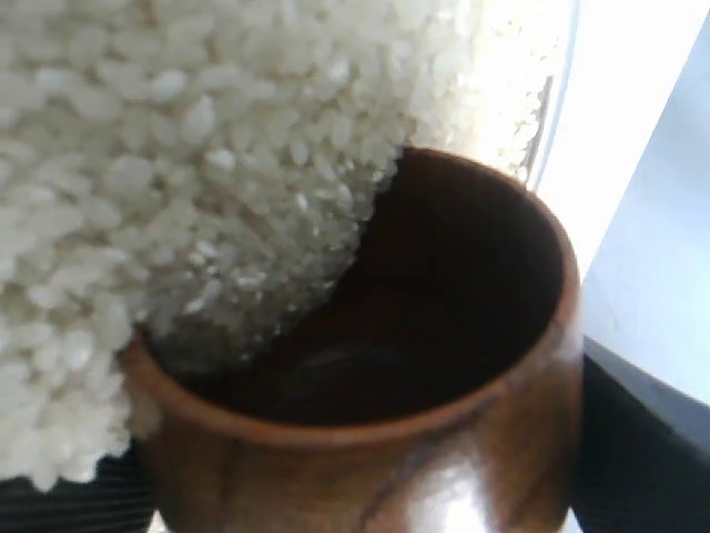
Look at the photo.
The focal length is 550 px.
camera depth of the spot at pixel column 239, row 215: 80 mm
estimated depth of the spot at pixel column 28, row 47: 52 mm
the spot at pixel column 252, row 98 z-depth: 71 mm
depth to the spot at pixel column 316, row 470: 62 mm
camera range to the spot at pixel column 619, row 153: 362 mm
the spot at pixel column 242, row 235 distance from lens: 82 mm
